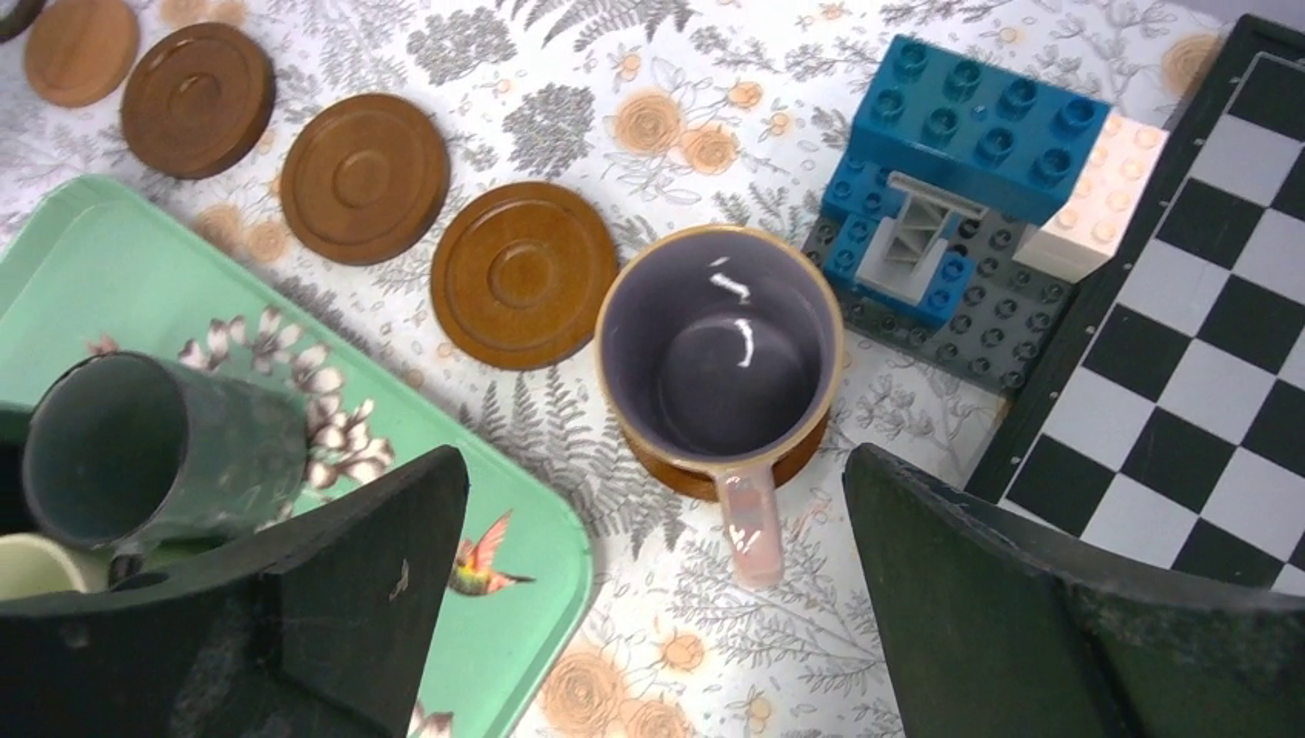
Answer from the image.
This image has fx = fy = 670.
**From this vantage point, how far off is the end coaster near [365, 176]?**
40.8 cm

**How far should the jaws open to grab the end coaster near [365, 176]?**
10.7 cm

**Which one is deeper in the image, the green tray near [111, 275] or the dark green cup near [210, 438]?**
the green tray

